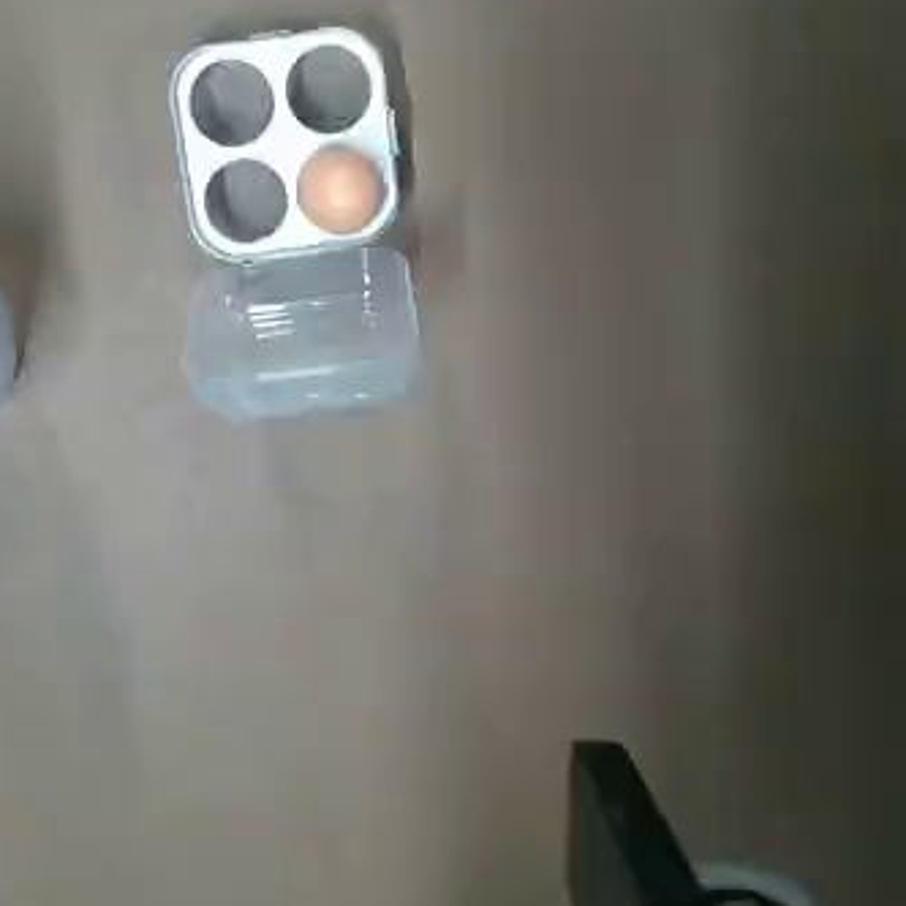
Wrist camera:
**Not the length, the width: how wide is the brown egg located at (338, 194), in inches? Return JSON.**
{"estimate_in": 1.5}

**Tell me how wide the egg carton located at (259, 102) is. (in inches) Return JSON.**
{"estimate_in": 4.1}

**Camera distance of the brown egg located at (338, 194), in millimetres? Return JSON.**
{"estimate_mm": 484}

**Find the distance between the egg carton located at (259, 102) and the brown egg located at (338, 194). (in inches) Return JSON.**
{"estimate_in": 2.7}

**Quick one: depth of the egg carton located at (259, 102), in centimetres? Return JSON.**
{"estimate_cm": 51.2}

